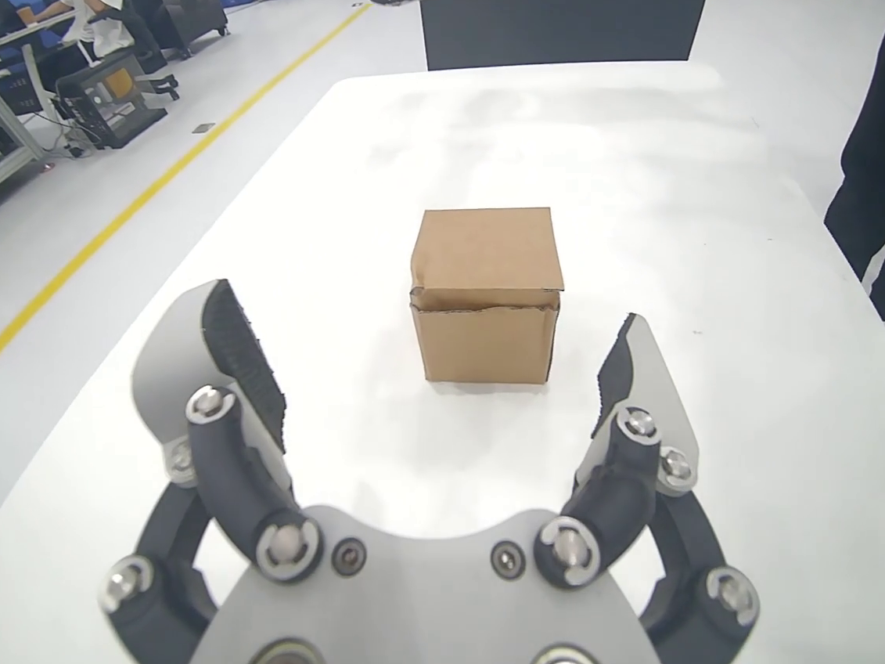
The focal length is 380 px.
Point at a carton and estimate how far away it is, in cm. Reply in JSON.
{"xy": [487, 340], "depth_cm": 21.7}
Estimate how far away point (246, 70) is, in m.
3.005
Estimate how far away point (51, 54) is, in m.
2.111
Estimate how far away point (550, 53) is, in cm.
103.7
